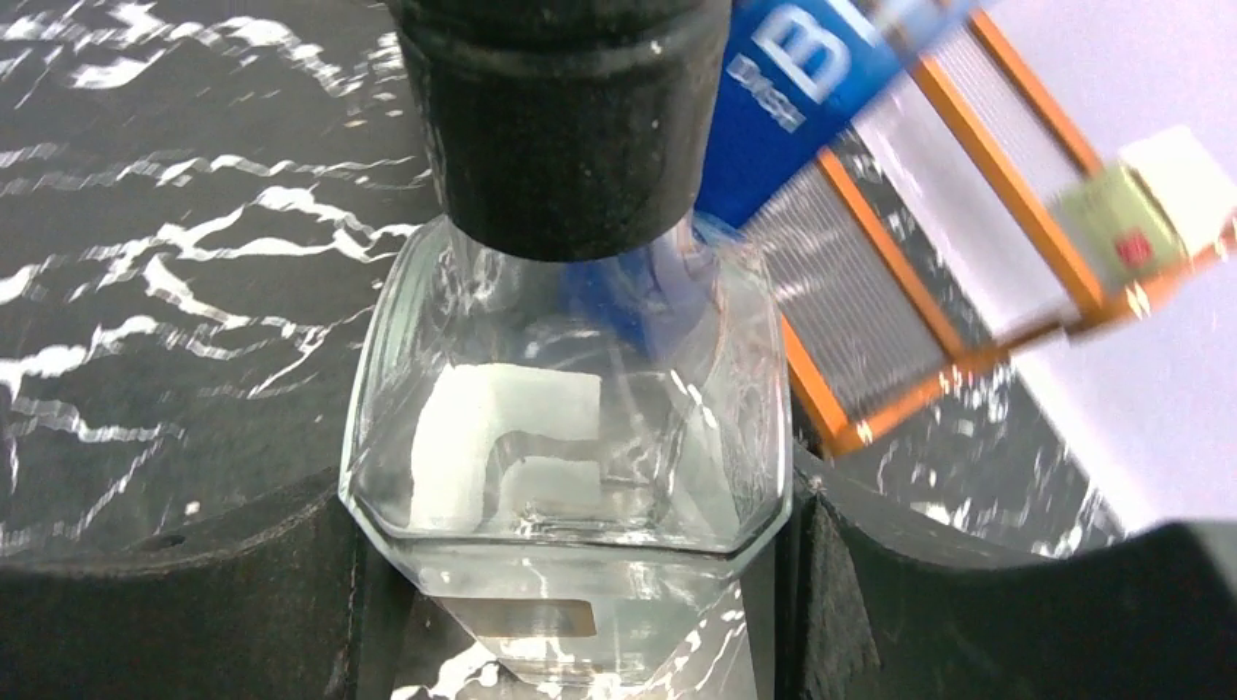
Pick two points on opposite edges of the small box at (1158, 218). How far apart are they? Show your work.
Real span ≈ 5.6 cm
Edge pixels: (1116, 159), (1186, 257)
Span in pixels = √((1186 − 1116)² + (257 − 159)²) = 120 px
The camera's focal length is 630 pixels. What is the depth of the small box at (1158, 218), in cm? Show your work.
Depth = focal length × real span / span in pixels = 630 × 5.6 / 120 = 29.4 cm
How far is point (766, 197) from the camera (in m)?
0.25
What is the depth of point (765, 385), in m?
0.10
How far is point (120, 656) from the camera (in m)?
0.04
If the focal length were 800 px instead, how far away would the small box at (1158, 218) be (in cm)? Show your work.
Depth = focal length × real span / span in pixels = 800 × 5.6 / 120 = 37.3 cm
